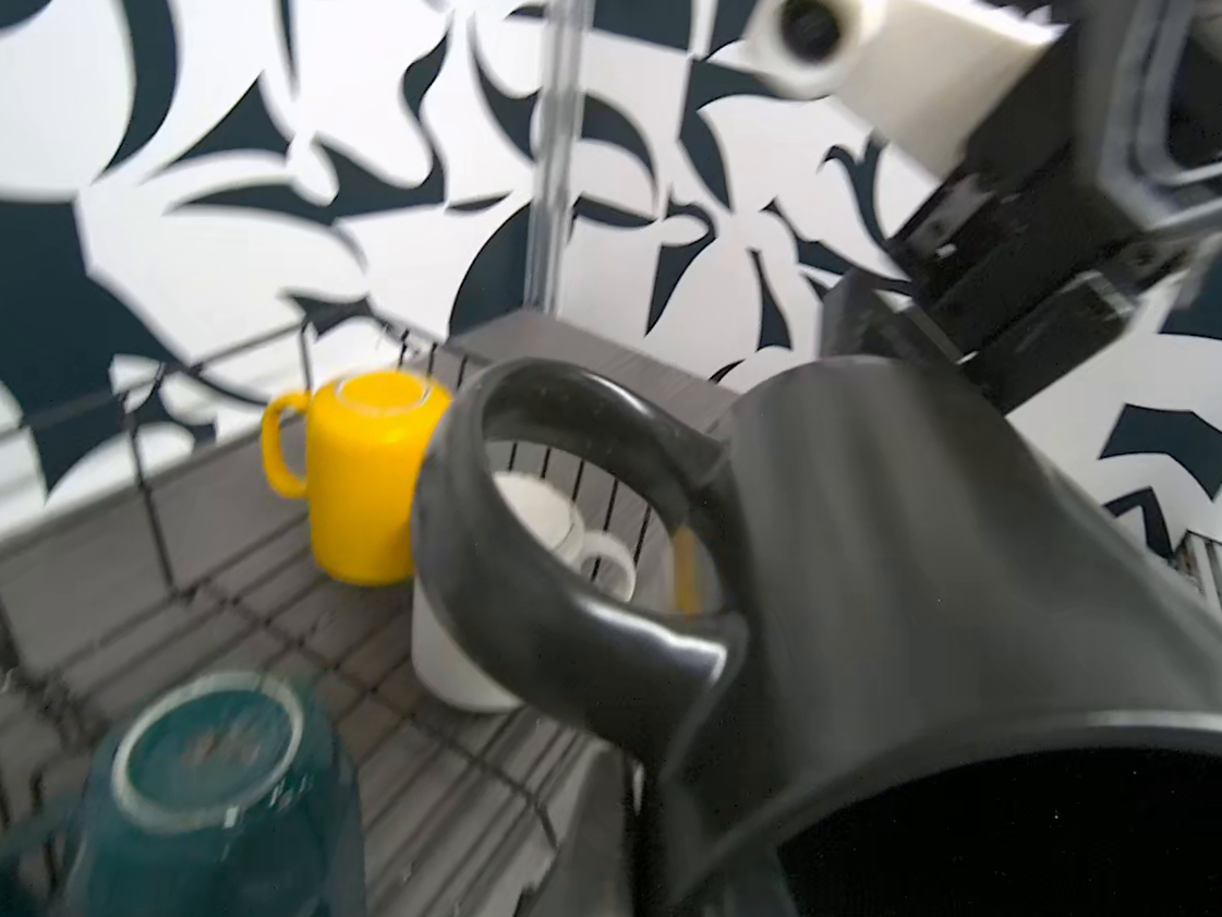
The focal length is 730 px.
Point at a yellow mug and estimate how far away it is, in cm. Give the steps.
Pixel: (374, 415)
Edges: (321, 567), (364, 373)
Apparent size = √((364 − 321)² + (567 − 373)²) = 199 px
True size ≈ 11.3 cm
Distance = focal length × true size ÷ apparent size = 730 × 11.3 ÷ 199 = 41.5 cm
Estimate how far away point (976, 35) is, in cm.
20.0
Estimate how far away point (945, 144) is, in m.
0.215
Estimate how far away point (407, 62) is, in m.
0.662
